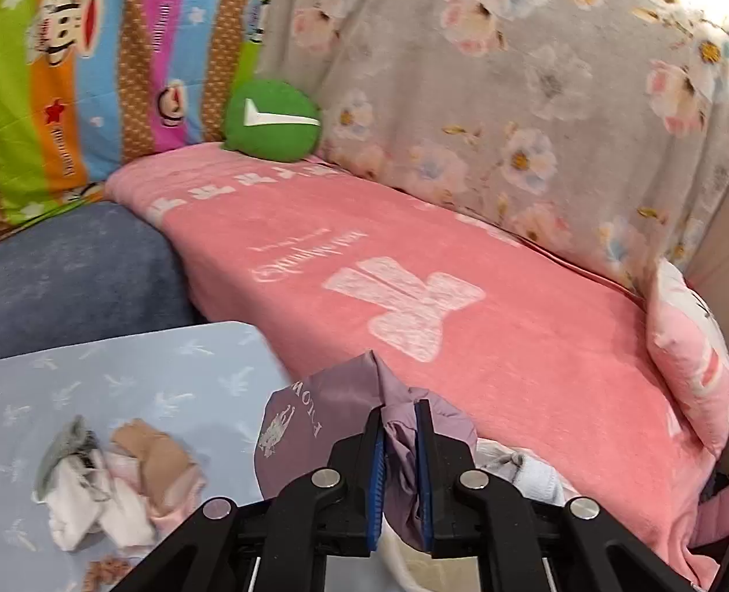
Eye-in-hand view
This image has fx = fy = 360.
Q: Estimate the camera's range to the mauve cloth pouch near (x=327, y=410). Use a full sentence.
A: The mauve cloth pouch near (x=327, y=410) appears at a camera distance of 13.3 cm.
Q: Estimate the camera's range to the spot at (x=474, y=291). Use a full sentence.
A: The spot at (x=474, y=291) appears at a camera distance of 65.6 cm.
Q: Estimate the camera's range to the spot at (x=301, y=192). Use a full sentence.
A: The spot at (x=301, y=192) appears at a camera distance of 90.3 cm.
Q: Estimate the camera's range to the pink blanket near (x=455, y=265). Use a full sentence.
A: The pink blanket near (x=455, y=265) appears at a camera distance of 72.6 cm.
